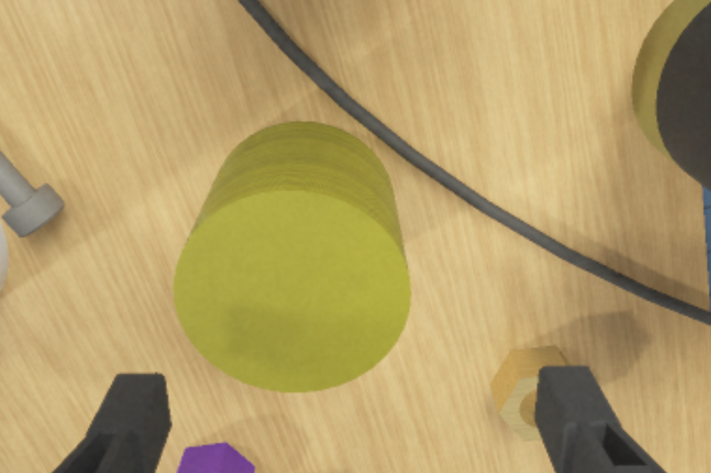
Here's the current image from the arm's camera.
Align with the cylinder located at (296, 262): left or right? It's left for the cylinder located at (296, 262).
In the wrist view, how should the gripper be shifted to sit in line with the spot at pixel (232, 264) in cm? Just 2.6 cm to the left and 1.3 cm up.
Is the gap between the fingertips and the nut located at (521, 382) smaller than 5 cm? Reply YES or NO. NO
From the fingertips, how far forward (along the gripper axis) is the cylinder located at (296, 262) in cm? About 2.8 cm along the axis.
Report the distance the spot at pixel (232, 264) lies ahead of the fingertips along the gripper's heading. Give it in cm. Around 2.8 cm forward.
